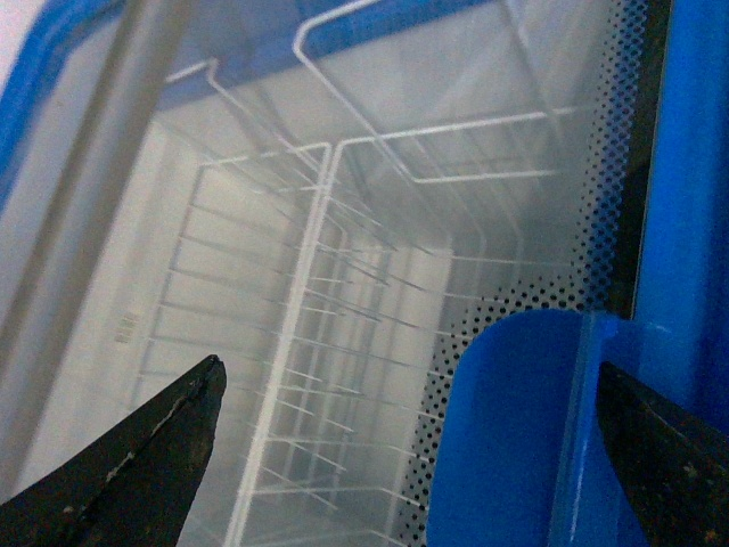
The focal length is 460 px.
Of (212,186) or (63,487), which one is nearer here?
(63,487)

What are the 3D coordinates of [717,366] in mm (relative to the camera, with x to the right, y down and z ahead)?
(74, 18, 95)

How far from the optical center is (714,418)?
0.299 ft

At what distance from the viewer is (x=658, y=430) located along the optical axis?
7.9cm

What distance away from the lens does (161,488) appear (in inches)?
3.01

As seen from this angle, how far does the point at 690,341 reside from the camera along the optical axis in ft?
0.320

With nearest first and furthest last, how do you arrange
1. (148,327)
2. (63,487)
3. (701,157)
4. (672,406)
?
(63,487) → (672,406) → (701,157) → (148,327)

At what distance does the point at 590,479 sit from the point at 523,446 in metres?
0.017

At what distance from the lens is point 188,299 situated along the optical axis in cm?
52.4

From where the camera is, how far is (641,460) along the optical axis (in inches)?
3.25

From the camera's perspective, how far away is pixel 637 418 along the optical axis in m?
0.084

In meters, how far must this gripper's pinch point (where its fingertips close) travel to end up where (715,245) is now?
0.080

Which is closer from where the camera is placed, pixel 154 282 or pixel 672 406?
pixel 672 406

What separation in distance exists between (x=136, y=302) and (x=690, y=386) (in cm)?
51.5

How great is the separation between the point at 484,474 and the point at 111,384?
0.484 metres

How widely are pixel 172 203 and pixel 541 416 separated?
19.29 inches

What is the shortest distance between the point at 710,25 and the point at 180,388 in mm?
166

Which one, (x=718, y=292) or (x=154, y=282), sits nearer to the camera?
(x=718, y=292)

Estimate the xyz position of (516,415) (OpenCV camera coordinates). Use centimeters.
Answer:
(3.7, 3.3, 11.0)

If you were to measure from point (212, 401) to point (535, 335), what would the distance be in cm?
7.9

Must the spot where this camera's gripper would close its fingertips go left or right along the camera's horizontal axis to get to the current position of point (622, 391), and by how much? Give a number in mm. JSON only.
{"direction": "right", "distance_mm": 42}

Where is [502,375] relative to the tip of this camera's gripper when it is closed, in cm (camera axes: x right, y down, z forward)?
(2.6, 0.3, 1.4)

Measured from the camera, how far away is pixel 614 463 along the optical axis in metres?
0.090

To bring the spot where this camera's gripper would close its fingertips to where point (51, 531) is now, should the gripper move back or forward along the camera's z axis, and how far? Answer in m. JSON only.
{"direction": "back", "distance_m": 0.045}

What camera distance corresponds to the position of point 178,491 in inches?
3.24

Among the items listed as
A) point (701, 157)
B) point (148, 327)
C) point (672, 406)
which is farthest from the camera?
point (148, 327)

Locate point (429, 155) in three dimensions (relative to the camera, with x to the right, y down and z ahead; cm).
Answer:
(5.7, -10.8, 39.3)
